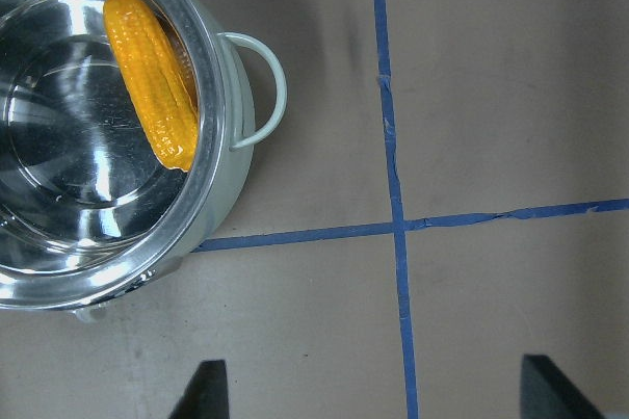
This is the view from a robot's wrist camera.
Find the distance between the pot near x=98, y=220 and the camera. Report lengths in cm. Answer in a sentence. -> The pot has a depth from the camera of 38.6 centimeters.
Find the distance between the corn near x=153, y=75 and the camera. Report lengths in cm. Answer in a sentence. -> The corn near x=153, y=75 has a depth from the camera of 32.4 centimeters.
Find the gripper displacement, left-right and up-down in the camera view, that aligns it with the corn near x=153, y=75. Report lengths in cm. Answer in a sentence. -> Getting the TCP in line with the corn near x=153, y=75 takes 13.5 centimeters to the left and 12.3 centimeters up.
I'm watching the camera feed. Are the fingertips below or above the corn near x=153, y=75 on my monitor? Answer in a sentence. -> In the image, the fingertips are below the corn near x=153, y=75.
